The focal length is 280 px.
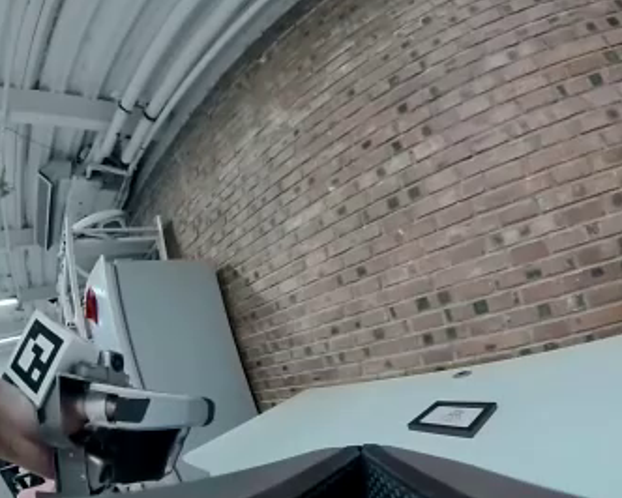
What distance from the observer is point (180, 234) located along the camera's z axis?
192.0cm

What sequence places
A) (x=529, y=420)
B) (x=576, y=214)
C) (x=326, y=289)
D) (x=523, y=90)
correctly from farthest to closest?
1. (x=326, y=289)
2. (x=523, y=90)
3. (x=576, y=214)
4. (x=529, y=420)

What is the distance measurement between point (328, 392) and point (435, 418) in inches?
23.99

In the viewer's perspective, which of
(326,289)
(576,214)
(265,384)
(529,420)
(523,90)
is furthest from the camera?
(265,384)

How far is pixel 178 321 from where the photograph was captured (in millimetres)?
1249

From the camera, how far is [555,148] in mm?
608

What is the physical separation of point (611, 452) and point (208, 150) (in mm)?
1991

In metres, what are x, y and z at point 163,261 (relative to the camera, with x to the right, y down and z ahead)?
(-0.702, 0.039, 1.327)

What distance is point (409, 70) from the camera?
0.906 metres

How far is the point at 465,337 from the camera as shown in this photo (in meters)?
0.747

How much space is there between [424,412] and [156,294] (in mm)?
1197

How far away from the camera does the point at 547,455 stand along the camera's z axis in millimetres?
222

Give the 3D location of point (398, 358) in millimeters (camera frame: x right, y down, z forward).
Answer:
(298, 378, 893)

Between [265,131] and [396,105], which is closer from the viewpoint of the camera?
[396,105]

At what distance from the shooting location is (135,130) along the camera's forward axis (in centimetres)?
182.2

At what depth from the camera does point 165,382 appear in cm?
107.7

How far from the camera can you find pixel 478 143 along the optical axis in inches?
29.66

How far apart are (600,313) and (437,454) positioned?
618mm

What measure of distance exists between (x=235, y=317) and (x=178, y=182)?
1.058 meters

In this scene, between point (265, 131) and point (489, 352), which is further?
point (265, 131)

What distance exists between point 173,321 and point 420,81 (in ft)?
4.494

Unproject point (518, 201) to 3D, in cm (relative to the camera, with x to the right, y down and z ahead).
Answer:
(57.1, -16.1, 67.5)
